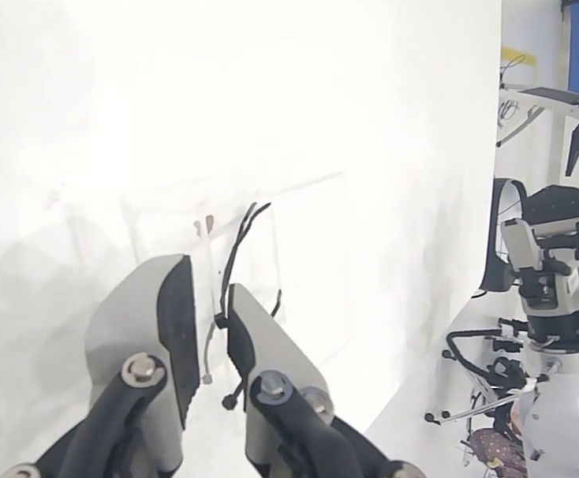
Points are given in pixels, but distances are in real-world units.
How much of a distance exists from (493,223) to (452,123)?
7.769 feet

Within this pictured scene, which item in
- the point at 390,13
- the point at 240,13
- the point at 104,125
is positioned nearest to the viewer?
the point at 104,125

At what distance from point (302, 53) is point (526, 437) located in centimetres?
47.4

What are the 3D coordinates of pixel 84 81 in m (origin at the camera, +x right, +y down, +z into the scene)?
(-0.071, -0.056, 0.128)

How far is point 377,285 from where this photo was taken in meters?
0.342

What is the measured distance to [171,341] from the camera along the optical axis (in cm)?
10.0

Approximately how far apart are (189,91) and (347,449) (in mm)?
152

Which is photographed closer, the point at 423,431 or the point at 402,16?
the point at 402,16

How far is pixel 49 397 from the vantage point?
116 millimetres

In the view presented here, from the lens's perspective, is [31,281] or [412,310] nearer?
[31,281]

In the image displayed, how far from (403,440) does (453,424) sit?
42.81 inches

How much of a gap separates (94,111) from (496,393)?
3.955m

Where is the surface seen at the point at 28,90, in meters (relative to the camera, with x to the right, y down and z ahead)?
(-0.082, -0.049, 0.112)

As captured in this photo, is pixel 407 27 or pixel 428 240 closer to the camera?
pixel 407 27

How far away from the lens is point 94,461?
6.0cm

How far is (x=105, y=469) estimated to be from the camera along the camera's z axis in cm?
6.0

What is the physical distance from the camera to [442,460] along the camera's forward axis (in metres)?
3.332

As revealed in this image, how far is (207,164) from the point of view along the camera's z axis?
17.8cm

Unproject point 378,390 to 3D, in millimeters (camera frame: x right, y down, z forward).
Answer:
(86, 147, 370)

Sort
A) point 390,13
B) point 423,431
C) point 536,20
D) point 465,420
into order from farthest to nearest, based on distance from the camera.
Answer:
point 536,20 → point 465,420 → point 423,431 → point 390,13

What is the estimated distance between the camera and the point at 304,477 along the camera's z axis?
0.224 ft

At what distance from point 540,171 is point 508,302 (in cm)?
138.1

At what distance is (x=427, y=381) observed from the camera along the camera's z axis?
9.245 ft
